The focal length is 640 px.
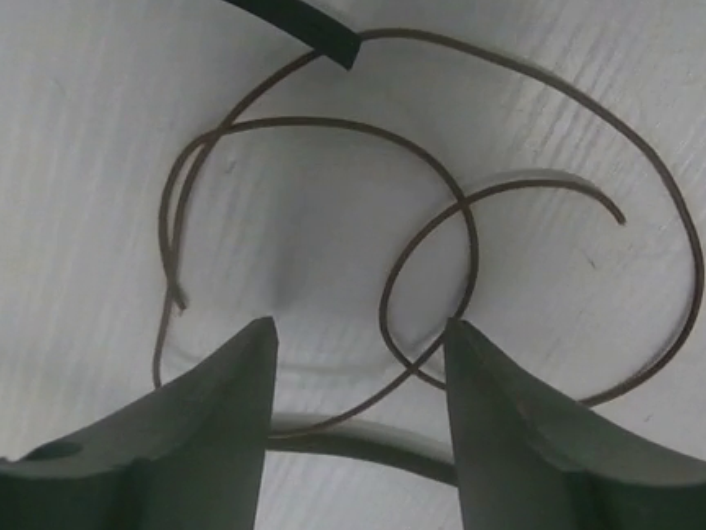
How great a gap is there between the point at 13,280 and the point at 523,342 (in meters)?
0.126

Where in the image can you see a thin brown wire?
(312, 121)

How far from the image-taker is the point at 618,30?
0.419 ft

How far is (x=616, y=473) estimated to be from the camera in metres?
0.065

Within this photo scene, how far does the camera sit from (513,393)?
9.9 centimetres

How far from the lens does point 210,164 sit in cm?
14.3

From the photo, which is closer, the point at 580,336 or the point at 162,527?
the point at 162,527

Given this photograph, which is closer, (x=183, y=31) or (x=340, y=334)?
(x=183, y=31)

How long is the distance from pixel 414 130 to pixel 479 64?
19 millimetres

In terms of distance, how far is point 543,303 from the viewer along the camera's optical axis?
15.3 centimetres

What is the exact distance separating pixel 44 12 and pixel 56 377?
91mm

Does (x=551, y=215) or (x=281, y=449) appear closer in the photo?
(x=551, y=215)

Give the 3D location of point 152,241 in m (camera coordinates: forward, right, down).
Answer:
(0.151, -0.047, -0.006)

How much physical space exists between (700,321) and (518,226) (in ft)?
0.172

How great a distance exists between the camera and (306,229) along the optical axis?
148 mm

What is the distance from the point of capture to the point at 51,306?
15.9 cm

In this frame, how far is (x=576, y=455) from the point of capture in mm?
75

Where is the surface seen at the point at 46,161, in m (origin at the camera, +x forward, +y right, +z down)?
(0.144, -0.069, -0.023)
